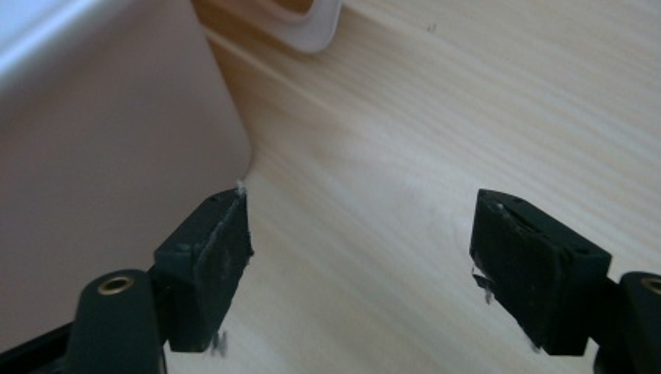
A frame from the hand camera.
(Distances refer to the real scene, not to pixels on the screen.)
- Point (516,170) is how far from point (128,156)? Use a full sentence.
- Going straight from point (128,156) to point (516,170) covers 19.7 cm.
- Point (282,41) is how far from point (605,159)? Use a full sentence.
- Going straight from point (605,159) to point (282,41) covers 21.9 cm.
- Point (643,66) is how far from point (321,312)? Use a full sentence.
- Going straight from point (321,312) to point (643,66) covers 26.5 cm.
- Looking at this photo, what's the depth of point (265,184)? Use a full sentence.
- Point (265,184) is at a depth of 19.7 cm.
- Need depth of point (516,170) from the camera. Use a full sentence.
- Relative to the camera, point (516,170) sits at a depth of 19.9 cm.
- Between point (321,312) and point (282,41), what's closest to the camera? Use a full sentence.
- When point (321,312) and point (282,41) are compared by distance to the camera, the closer is point (321,312).
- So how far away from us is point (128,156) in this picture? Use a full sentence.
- The z-distance from the camera to point (128,156) is 10.5 cm.
